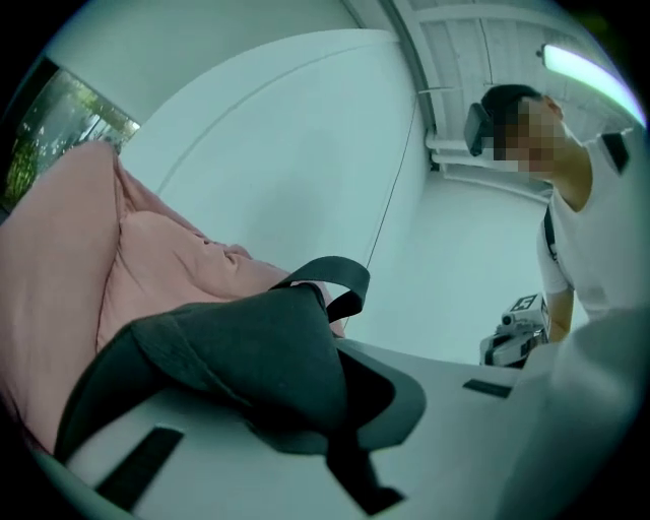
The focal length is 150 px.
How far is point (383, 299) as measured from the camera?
1.21m

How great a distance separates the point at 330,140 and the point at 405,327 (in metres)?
1.36

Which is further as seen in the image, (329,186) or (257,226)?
(329,186)

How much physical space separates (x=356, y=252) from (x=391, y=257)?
20.84 inches

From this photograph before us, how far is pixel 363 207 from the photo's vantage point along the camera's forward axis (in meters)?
0.61

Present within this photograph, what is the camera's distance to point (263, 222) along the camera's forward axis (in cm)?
34.1

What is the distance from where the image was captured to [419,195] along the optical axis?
1.30 metres

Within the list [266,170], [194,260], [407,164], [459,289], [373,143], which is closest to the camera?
[194,260]

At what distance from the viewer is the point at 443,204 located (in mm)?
1320

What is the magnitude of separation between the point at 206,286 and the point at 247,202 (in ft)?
0.65

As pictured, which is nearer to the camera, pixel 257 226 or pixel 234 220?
pixel 234 220

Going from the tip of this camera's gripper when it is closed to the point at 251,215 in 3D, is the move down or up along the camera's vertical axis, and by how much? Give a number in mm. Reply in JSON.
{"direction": "up", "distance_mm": 157}

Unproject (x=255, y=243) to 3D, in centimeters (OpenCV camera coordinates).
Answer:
(-16.0, -4.5, 34.1)

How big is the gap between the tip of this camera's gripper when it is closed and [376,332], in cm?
134.1

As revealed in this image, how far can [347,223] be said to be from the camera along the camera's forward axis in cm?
56.9

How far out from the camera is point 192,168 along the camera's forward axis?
0.657ft

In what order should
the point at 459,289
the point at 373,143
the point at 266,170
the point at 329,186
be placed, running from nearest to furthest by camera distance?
the point at 266,170 < the point at 329,186 < the point at 373,143 < the point at 459,289

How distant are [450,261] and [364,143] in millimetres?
1245

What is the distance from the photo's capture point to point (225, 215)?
276mm

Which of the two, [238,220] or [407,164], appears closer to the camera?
[238,220]

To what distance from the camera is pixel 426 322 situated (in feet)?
3.56

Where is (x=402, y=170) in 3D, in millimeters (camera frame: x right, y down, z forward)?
(509, -596, 838)

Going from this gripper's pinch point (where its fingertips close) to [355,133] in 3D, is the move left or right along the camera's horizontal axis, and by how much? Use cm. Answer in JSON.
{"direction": "right", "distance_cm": 11.1}

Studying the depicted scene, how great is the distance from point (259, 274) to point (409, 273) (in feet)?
4.42

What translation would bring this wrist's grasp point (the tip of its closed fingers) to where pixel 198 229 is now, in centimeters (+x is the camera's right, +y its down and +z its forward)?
(-24.8, -11.7, 13.3)

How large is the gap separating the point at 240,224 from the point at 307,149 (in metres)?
0.27

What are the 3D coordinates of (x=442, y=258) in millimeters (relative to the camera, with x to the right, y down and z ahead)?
(1070, -35, 1183)
